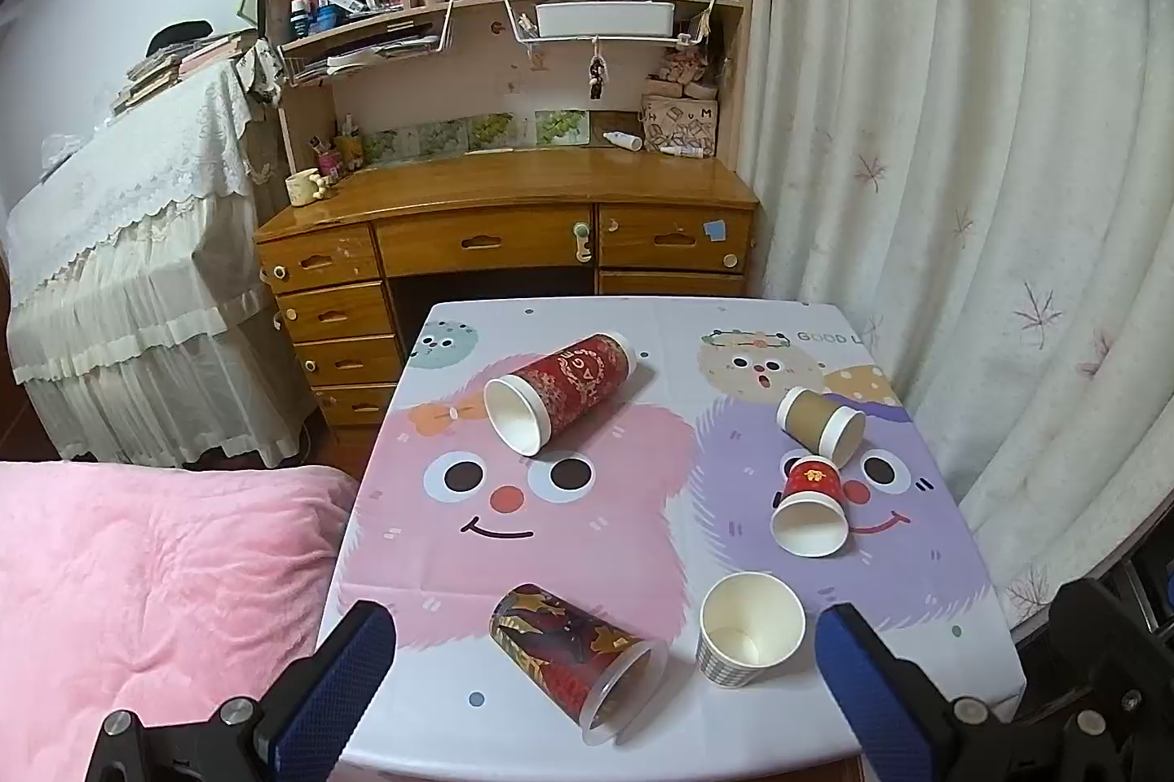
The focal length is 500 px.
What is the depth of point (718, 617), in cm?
37.2
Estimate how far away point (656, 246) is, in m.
1.068
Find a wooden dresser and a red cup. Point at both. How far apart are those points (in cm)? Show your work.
Wooden dresser: pixel (617, 221), depth ≈ 102.5 cm
Red cup: pixel (531, 402), depth ≈ 49.8 cm
Offset across the image ≈ 46.8 cm
Depth offset = 102.5 − 49.8 = 52.7 cm
Total distance = √(offset across the image² + depth offset²) = √(46.8² + 52.7²) = 70.5 cm
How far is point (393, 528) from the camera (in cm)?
48.4
